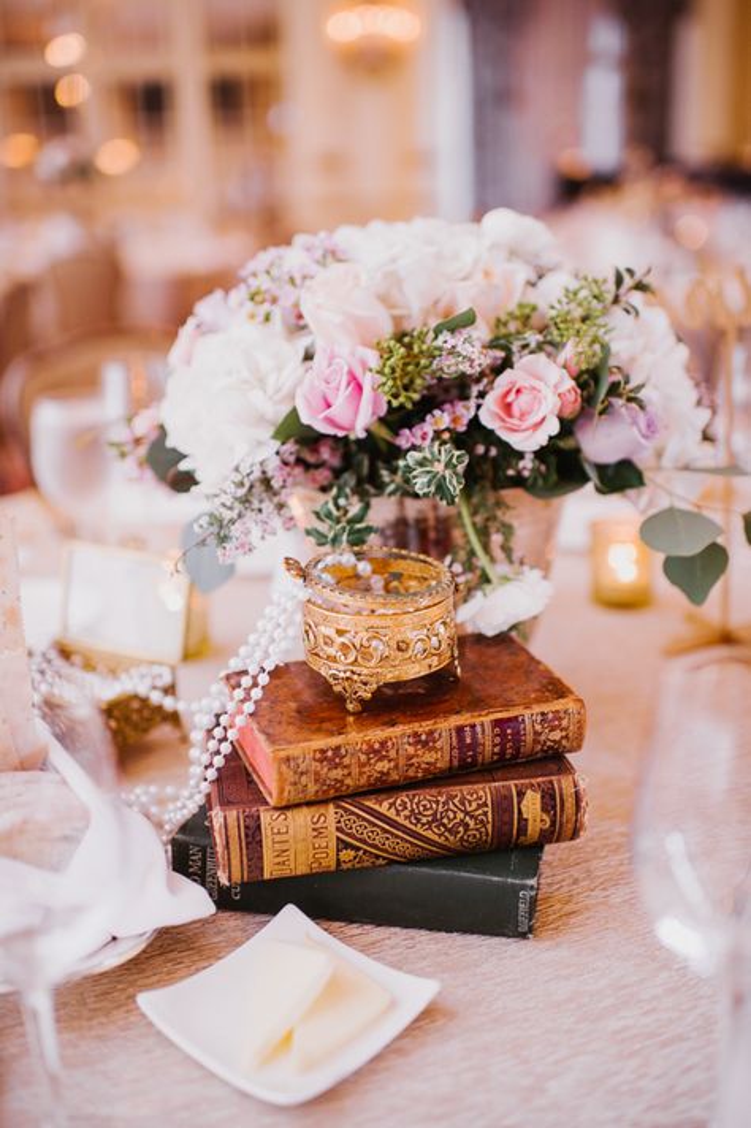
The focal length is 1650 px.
The estimated depth of the pat of butter @ (336, 1014) from the camera is 77.4cm.
The real-world distance between the white square plate @ (228, 1016) and the vintage hardcover book @ (392, 819) is approximately 13.0cm.
The distance between the lens and the dark green book @ (385, 887) is 85.0cm.
Between point (520, 758) and point (108, 887), the lens is nearest to point (108, 887).
